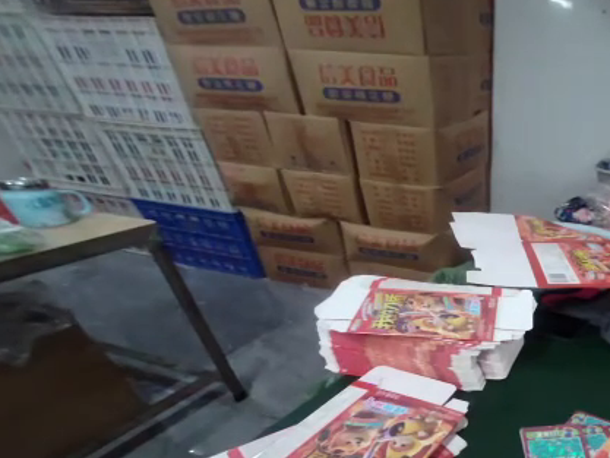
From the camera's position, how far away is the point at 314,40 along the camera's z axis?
5.637 ft

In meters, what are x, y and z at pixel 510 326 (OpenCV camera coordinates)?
(0.200, 0.125, 0.445)

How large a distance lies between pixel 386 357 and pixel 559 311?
279mm

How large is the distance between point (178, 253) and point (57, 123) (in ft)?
2.94

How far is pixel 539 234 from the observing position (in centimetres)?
73.2

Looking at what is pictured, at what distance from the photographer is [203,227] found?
2.85 m

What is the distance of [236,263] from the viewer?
2833mm

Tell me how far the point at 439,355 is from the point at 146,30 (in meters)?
2.09

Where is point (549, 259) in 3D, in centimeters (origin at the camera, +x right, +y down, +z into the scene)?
(32.5, 3.9, 60.5)

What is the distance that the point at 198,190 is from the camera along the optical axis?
266.8 centimetres

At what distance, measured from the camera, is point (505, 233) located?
744mm

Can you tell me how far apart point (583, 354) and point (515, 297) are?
14.7 cm

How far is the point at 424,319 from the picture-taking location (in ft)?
1.58

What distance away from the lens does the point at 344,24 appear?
5.337ft

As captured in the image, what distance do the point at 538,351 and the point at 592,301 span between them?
5.75 inches

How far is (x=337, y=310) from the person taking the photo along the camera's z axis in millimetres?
542

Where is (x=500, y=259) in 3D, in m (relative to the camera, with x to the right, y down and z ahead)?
(0.256, 0.042, 0.624)

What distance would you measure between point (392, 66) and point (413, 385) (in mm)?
1428
